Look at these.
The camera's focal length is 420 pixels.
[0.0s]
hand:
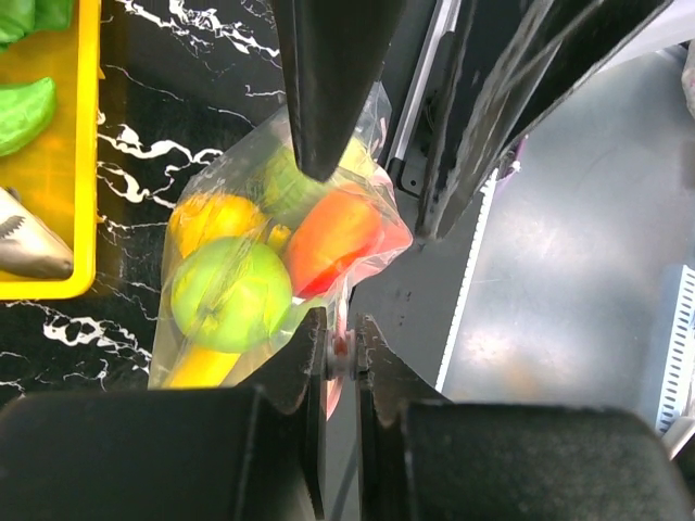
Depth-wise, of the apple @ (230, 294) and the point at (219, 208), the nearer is the apple @ (230, 294).
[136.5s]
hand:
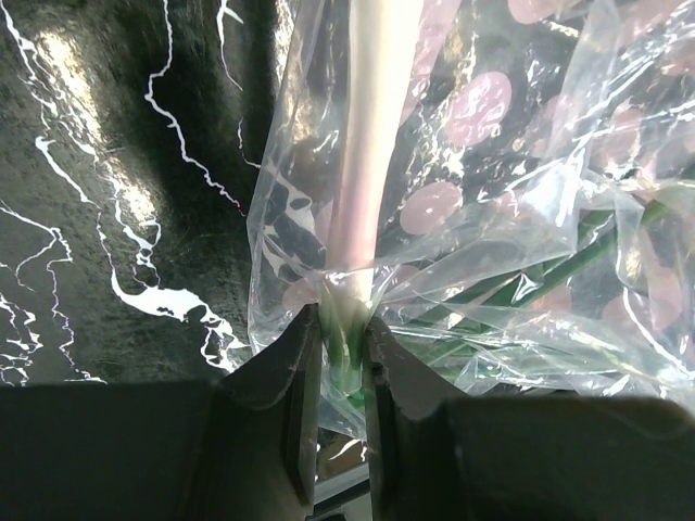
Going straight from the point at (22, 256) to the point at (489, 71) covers 17.5 cm.
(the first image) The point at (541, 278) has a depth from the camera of 51.1 cm.
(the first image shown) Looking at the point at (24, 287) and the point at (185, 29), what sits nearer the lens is the point at (24, 287).
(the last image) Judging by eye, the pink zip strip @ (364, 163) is 10.9 cm from the camera.
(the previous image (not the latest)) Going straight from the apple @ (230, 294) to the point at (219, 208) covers 7.9 cm.
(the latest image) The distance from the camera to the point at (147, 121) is 12.7 cm.
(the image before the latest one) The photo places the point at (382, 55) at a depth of 11.8 cm.
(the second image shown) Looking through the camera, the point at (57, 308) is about 14.8 cm away.
